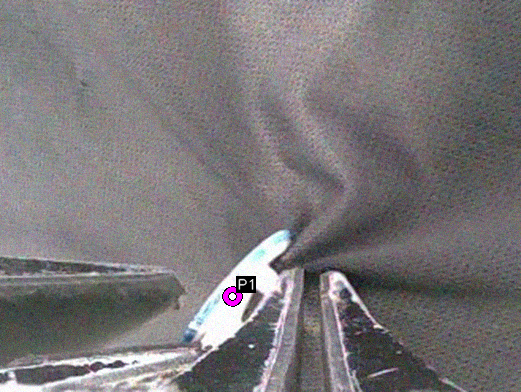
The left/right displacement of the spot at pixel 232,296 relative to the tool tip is 2 centimeters left.
